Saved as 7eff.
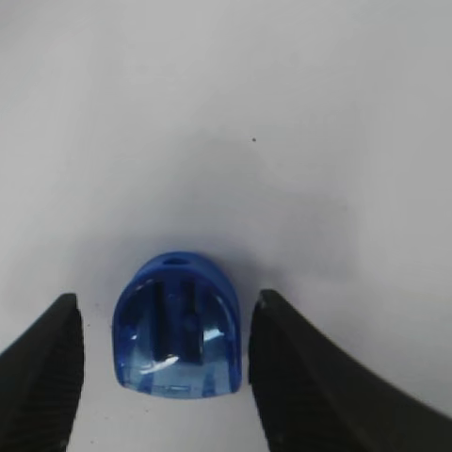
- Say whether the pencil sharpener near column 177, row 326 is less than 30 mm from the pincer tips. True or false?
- true
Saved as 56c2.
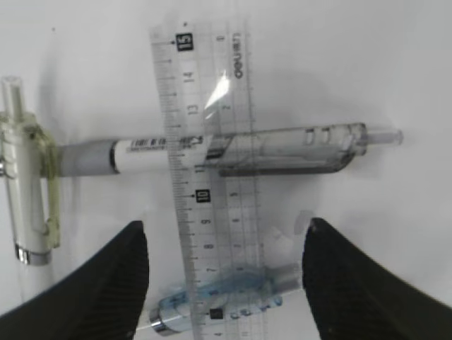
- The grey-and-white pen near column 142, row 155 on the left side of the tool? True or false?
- true
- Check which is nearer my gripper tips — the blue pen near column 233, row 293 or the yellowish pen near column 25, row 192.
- the blue pen
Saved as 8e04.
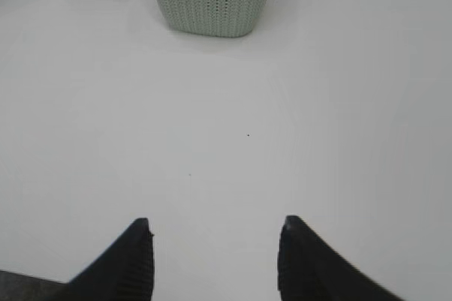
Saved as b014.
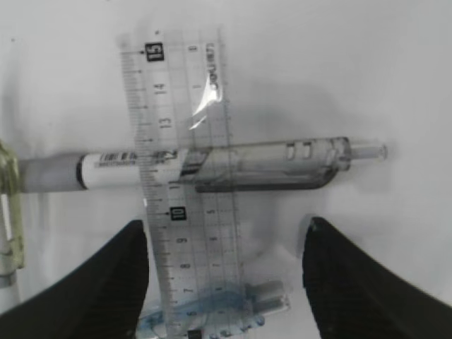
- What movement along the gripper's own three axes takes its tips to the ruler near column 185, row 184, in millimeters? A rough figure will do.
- 13 mm to the left, 18 mm up, 1 mm back
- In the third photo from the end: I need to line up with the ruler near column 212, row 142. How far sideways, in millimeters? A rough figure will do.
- 4 mm to the left
